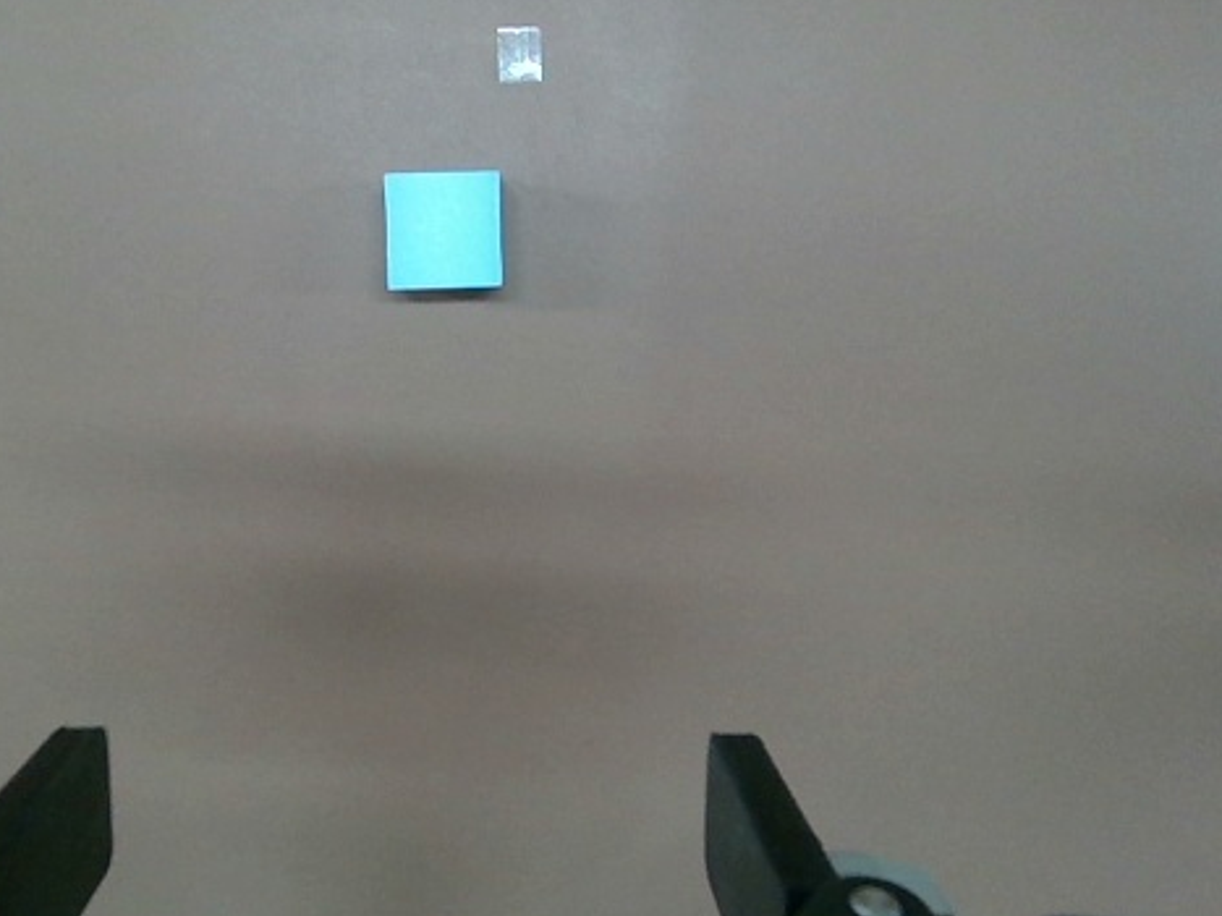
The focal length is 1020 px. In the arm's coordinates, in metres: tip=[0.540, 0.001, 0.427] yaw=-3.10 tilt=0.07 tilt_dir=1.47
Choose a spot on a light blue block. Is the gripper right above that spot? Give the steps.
Light blue block: at (443, 213)
Spot straight below the gripper: (466, 356)
Gap right in the image ≈ -0.011 m
Gap up in the image ≈ 0.083 m
Image right, in the arm's axes = (cos(yaw), sin(yaw)) = (cos(-3.10), sin(-3.10)) = (-0.999, -0.042)
Image up, in the arm's axes = (-sin(yaw), cos(yaw)) = (0.042, -0.999)
Move = gap right × image right + gap up × image up = -0.011 × (-0.999, -0.042) + 0.083 × (0.042, -0.999) = (0.014, -0.082) m
Goal = tip + move = (0.540, 0.001) + (0.014, -0.082) = (0.554, -0.081) m
Distance to move = √(0.014² + (-0.082)²) = 0.083 m
Lined up (within 0.02 m)? 0.083 ≥ 0.02, so no
